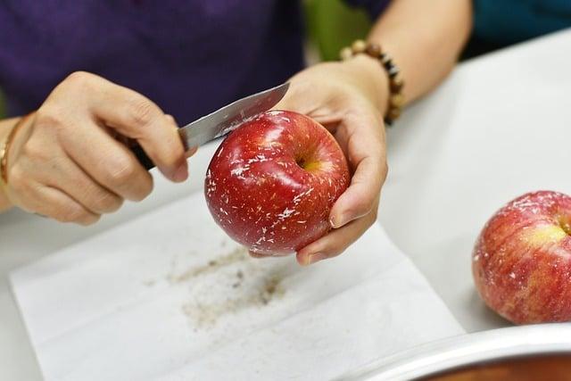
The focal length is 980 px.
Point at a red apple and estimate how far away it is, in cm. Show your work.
Pixel: (276, 182)
Edge pixels: (235, 239), (318, 125)
Span in pixels = sqrt((318 - 235)^2 + (239 - 125)^2) = 141 px
True span ≈ 7.7 cm
Distance = focal length * true span / span in pixels = 980 * 7.7 / 141 = 53.5 cm
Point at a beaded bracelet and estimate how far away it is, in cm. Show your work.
Pixel: (390, 70)
Edge pixels: (359, 39), (400, 115)
Span in pixels = sqrt((400 - 359)^2 + (115 - 39)^2) = 86 px
True span ≈ 6.2 cm
Distance = focal length * true span / span in pixels = 980 * 6.2 / 86 = 70.7 cm
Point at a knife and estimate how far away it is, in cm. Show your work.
Pixel: (220, 121)
Edge pixels: (138, 159), (288, 87)
Span in pixels = sqrt((288 - 138)^2 + (159 - 87)^2) = 166 px
True span ≈ 9.5 cm
Distance = focal length * true span / span in pixels = 980 * 9.5 / 166 = 56.1 cm
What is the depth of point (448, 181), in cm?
67.5
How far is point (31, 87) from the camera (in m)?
0.738
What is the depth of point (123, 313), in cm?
60.9
